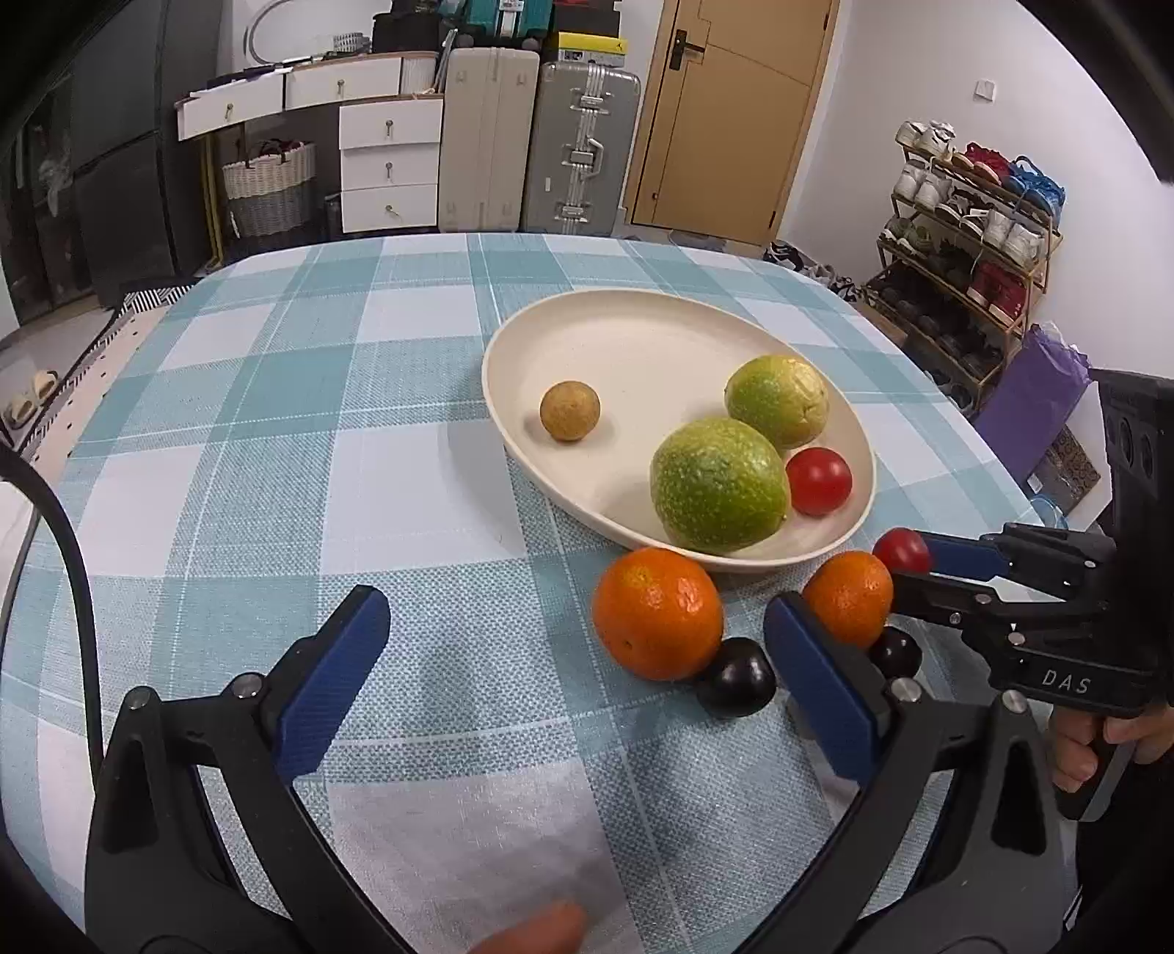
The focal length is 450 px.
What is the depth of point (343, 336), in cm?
24.3
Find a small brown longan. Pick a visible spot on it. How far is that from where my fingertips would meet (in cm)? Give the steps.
Where the fingertips would meet: pixel (574, 577), depth ≈ 13.1 cm
Small brown longan: pixel (569, 412), depth ≈ 18.8 cm
Ahead = object depth - fingertip depth = 18.8 - 13.1 = 5.7 cm
Right of the fingertips ≈ -0.2 cm
Down from the fingertips ≈ -5.5 cm
Distance = √(ahead² + right² + down²) = √(5.7² + (-0.2)² + (-5.5)²) = 7.9 cm
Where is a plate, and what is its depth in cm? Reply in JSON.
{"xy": [658, 359], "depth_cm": 25.9}
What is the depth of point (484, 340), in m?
0.258
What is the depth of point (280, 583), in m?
0.134
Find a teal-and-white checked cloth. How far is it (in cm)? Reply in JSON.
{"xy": [295, 442], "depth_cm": 18.1}
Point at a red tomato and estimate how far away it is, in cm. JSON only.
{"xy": [817, 472], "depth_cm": 17.5}
